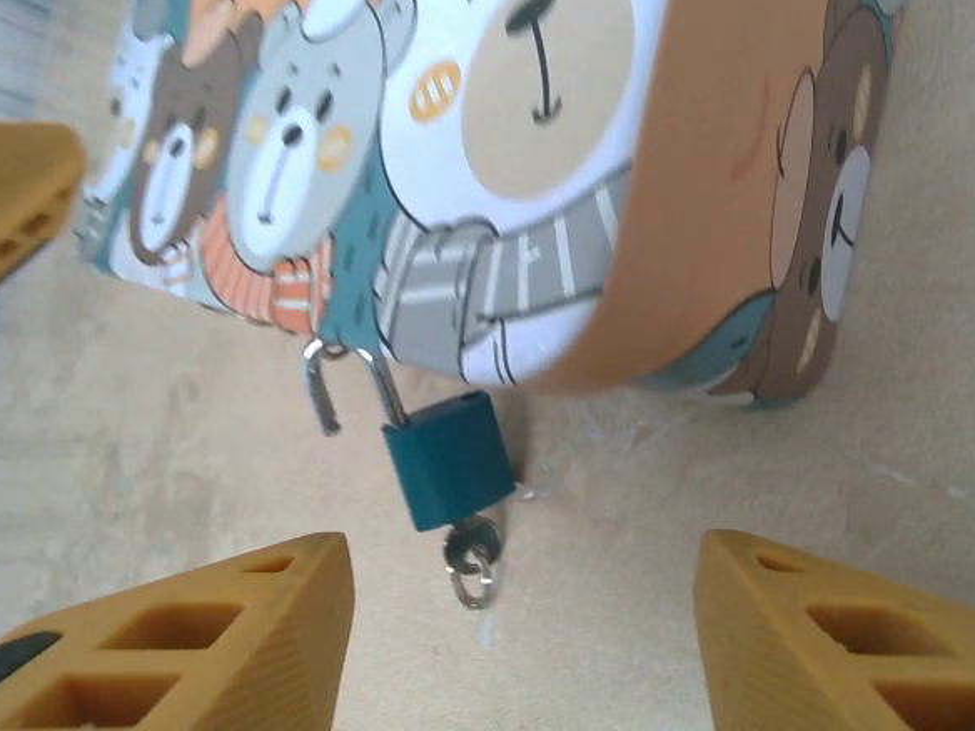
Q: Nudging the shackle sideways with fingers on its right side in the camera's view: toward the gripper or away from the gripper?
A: away from the gripper
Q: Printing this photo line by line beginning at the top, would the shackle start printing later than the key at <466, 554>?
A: no
